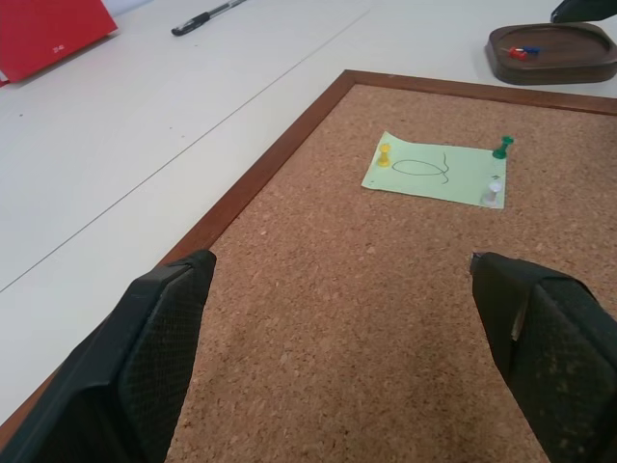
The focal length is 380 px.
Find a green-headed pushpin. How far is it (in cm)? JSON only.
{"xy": [499, 153], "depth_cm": 21.4}
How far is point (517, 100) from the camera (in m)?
0.252
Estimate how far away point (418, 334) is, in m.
0.149
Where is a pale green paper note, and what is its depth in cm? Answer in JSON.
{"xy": [457, 174], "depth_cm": 21.1}
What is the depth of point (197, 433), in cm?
13.5
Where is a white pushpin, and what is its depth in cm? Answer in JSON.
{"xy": [489, 200], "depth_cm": 19.1}
